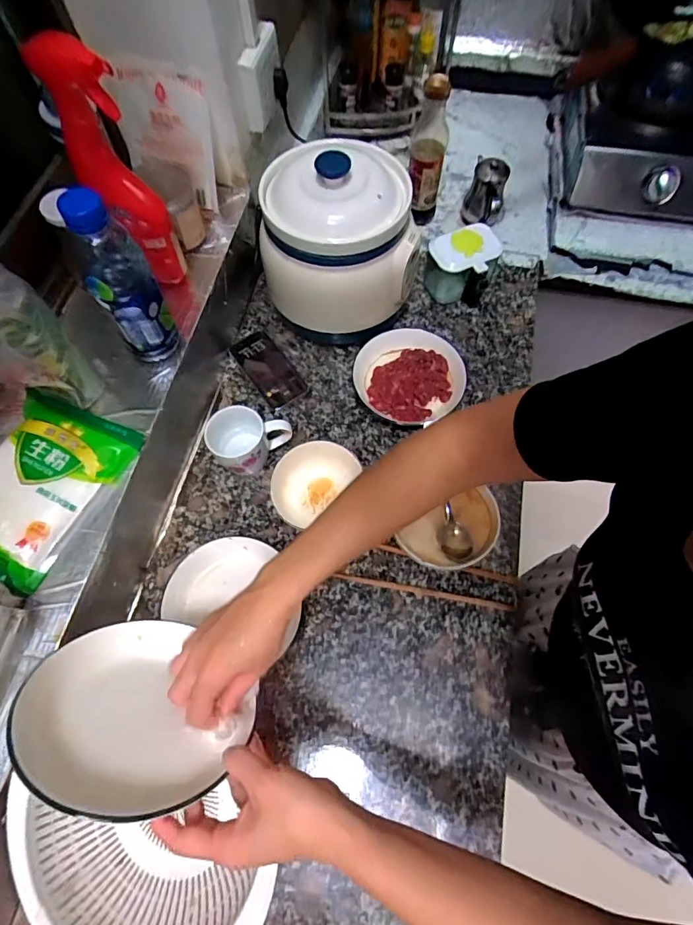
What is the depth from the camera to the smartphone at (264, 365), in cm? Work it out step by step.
Opposite edges: (244, 337), (293, 401)
Real size across the line of sight ~ 13.2 cm
Size in the image = sqrt((293 - 244)**2 + (401 - 337)**2) = 81 px
Focal length ~ 460 px
Distance from the camera = focal length * real size / size in the image = 460 * 13.2 / 81 = 75.0 cm
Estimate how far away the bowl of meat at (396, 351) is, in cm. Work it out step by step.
Opposite edges: (352, 376), (466, 376)
Real size across the line of sight ~ 18.3 cm
Size in the image = 466 - 352 = 114 px
Distance from the camera = focal length * real size / size in the image = 460 * 18.3 / 114 = 73.8 cm
